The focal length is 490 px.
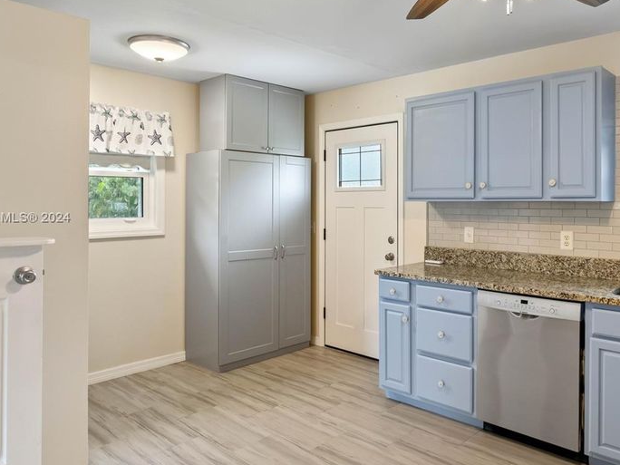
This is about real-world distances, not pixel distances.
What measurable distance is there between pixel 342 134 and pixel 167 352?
2.38 metres

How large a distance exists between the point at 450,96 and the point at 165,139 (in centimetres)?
228

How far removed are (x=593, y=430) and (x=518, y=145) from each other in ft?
5.30

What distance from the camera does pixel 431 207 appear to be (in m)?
3.66

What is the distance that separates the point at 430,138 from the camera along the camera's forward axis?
3.27m

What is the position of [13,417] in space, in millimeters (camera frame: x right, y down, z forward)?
(-987, 620, 1781)

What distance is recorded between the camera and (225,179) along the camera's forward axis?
12.8 feet

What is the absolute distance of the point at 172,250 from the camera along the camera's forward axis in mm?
4208

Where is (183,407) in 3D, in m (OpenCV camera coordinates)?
(-0.81, 1.14, 3.32)

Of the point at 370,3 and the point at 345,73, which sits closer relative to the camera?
the point at 370,3

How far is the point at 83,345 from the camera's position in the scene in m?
2.23

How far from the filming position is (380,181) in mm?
4037

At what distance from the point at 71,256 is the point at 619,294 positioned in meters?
2.63

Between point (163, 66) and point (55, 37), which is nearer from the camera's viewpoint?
point (55, 37)

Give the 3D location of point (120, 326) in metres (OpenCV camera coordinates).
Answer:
(-1.43, 0.72, 3.94)

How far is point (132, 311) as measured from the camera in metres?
4.00

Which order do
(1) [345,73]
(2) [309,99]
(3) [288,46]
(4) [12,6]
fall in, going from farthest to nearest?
(2) [309,99] → (1) [345,73] → (3) [288,46] → (4) [12,6]

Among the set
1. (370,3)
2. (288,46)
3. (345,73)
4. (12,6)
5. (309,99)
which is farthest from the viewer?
(309,99)

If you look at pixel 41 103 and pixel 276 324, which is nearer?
pixel 41 103

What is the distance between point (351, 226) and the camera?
4282 mm

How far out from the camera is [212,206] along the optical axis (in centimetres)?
394

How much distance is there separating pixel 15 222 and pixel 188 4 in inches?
53.5

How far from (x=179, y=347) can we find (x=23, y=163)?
258cm
